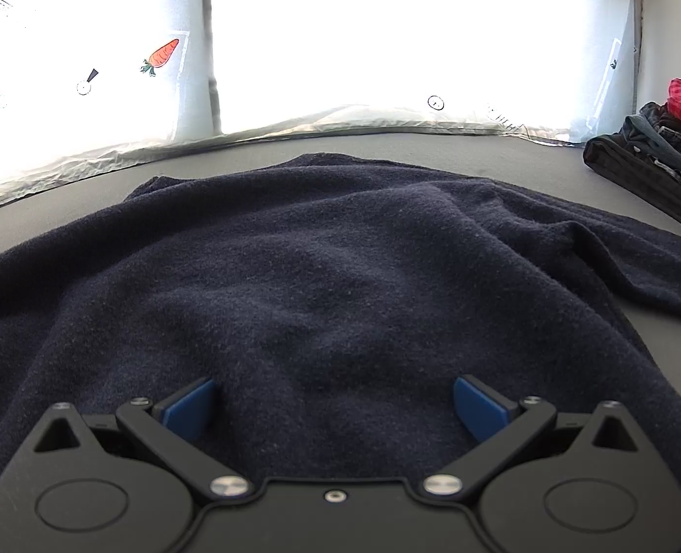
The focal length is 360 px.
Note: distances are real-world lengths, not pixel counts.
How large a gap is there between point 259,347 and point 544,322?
0.128 meters

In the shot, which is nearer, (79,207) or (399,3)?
(79,207)

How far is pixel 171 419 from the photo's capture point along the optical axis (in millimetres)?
89

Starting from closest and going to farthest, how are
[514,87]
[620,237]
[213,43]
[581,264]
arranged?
[581,264] → [620,237] → [213,43] → [514,87]

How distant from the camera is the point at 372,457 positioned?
0.114 meters

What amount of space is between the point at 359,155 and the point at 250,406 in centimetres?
38.7

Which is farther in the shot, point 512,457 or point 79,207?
point 79,207

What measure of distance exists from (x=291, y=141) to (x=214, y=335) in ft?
1.399

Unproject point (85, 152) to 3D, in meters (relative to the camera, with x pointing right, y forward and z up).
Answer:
(-0.433, 0.484, 0.216)

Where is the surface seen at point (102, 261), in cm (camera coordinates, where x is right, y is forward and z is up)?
(-16.6, 21.7, 1.2)

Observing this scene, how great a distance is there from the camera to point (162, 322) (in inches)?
6.82

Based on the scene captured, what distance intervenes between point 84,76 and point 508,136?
0.724m

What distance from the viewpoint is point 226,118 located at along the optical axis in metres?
0.498

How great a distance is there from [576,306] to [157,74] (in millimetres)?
576

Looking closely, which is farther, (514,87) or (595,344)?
(514,87)

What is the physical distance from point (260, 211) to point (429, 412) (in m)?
0.206

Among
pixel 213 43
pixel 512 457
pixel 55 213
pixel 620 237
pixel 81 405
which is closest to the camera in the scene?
pixel 512 457

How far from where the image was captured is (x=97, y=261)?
215mm

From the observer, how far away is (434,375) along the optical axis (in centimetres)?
14.7

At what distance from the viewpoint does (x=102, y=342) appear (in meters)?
0.158

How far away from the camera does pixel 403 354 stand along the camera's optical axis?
15.6cm

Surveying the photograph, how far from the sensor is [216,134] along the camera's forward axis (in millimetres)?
509

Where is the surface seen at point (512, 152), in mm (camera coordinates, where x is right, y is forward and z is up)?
(261, 491, 192)
